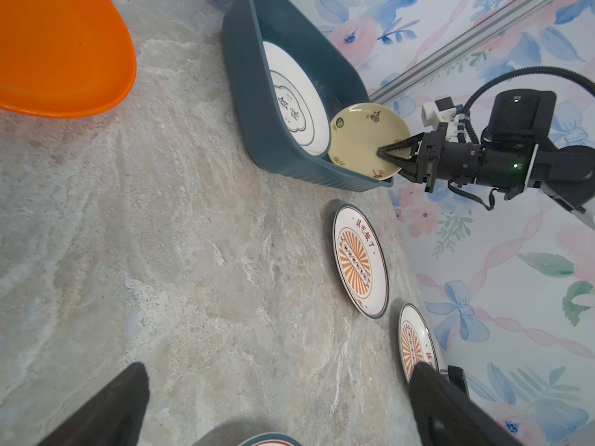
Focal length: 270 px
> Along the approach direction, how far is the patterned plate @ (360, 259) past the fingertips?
Close to 325 millimetres.
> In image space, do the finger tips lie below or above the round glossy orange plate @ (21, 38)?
The finger tips appear below the round glossy orange plate @ (21, 38) in the image.
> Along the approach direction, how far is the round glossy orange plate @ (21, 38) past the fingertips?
Close to 162 millimetres.
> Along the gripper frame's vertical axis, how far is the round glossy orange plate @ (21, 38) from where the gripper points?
Move the gripper 109 millimetres up.
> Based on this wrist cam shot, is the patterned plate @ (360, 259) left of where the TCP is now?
No.
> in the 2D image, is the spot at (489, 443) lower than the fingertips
Yes.
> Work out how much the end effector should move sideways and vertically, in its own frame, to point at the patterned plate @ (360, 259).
Move the gripper 138 millimetres right and 178 millimetres down.
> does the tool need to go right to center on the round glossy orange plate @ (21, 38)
No.
